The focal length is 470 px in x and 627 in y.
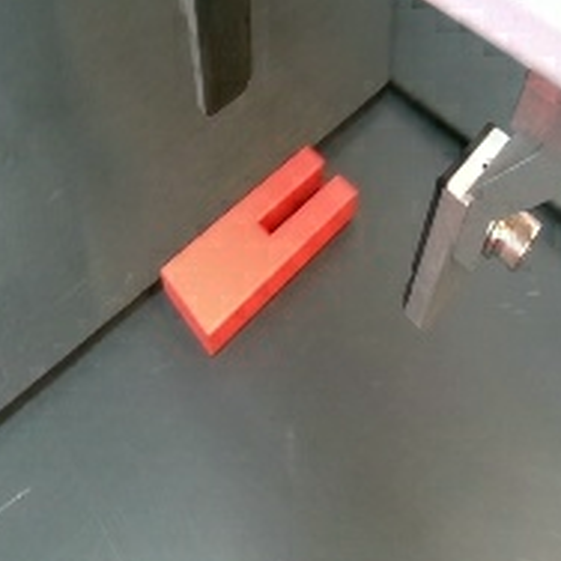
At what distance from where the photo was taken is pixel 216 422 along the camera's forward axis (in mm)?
210

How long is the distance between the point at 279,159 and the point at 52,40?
12.1cm

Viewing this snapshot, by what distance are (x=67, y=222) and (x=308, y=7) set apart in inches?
6.40

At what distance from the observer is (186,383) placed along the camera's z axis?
219 mm

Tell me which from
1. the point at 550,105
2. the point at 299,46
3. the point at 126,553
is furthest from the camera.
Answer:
the point at 299,46

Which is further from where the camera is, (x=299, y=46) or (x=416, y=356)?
(x=299, y=46)

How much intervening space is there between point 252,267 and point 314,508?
0.292ft

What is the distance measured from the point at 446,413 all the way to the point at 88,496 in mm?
158

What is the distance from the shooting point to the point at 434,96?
292 mm

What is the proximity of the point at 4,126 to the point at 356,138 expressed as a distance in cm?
19.2

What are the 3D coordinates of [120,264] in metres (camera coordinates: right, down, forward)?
(-0.077, -0.006, 0.227)

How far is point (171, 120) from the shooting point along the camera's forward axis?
0.23 metres

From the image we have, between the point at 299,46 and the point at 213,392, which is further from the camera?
the point at 299,46

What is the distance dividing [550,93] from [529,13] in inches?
0.95

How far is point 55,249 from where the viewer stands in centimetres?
21.2

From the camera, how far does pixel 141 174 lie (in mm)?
229

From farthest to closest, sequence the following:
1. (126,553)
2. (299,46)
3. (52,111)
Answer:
(299,46)
(52,111)
(126,553)

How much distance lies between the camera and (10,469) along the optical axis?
0.20m

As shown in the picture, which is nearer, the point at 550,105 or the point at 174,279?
the point at 550,105

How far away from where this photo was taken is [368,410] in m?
0.21

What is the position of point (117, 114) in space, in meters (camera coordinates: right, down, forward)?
(-0.077, -0.059, 0.222)

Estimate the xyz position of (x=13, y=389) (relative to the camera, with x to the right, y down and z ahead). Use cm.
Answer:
(-11.9, 3.6, 20.7)

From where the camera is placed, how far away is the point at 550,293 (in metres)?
0.24
